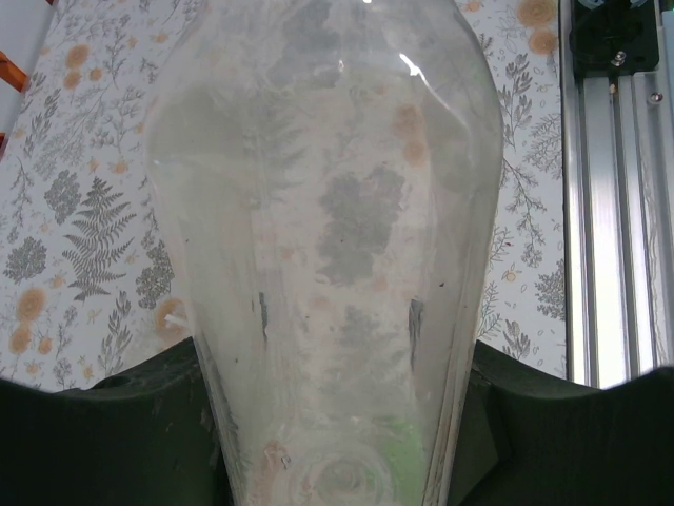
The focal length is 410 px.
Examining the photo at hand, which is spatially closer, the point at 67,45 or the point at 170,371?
the point at 170,371

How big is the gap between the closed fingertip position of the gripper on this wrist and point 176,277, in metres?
0.346

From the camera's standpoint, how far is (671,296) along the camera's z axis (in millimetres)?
337

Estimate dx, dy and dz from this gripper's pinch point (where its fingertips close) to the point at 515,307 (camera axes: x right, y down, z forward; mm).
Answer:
(160, 28, 213)

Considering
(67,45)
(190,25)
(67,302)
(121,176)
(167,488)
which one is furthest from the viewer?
(67,45)

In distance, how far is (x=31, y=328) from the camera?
1.562 feet

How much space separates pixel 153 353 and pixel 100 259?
13.8 centimetres

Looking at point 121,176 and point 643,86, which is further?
point 121,176

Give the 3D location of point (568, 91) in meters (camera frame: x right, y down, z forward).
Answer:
(0.234, -0.162, 0.406)

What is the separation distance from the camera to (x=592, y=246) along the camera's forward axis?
36.2 centimetres

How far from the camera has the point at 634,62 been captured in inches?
15.28

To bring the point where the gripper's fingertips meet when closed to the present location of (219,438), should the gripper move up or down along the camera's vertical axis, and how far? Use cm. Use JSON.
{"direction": "down", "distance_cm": 2.3}

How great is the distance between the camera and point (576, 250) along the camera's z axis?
363 mm

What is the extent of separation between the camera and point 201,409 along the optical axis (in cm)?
8.2

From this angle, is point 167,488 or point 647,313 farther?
point 647,313

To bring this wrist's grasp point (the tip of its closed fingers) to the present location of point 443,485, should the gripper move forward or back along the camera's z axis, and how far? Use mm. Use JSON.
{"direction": "back", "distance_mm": 53}

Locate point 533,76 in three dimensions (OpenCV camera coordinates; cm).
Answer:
(20.5, -18.2, 41.8)

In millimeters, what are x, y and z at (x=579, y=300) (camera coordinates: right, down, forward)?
(212, 40, 352)

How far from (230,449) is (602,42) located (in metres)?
0.489

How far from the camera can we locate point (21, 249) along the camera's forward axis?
51.3 centimetres

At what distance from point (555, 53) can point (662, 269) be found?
0.237 meters

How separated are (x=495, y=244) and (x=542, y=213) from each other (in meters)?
0.052

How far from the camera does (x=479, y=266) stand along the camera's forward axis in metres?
0.373

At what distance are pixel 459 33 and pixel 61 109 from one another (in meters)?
0.530

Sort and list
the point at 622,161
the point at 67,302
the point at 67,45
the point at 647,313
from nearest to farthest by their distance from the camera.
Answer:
the point at 647,313 < the point at 622,161 < the point at 67,302 < the point at 67,45

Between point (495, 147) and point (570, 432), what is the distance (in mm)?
397

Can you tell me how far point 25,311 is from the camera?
0.485m
